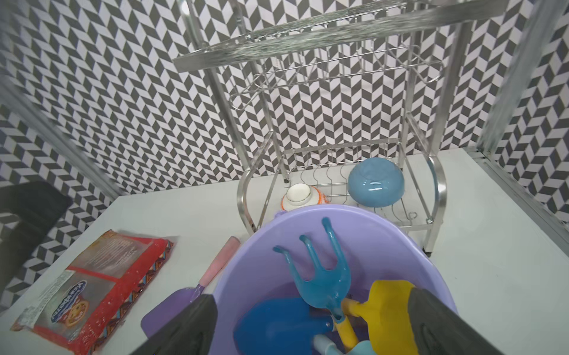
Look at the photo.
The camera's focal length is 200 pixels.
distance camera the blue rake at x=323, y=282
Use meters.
0.25 meters or so.
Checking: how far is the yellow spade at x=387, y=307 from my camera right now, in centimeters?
That's 22 centimeters.
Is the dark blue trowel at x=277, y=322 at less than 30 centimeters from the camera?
Yep
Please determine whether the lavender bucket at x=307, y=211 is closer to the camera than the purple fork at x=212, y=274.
Yep
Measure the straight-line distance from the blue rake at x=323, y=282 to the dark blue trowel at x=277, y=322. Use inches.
The distance is about 3 inches.
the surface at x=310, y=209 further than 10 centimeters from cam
Yep
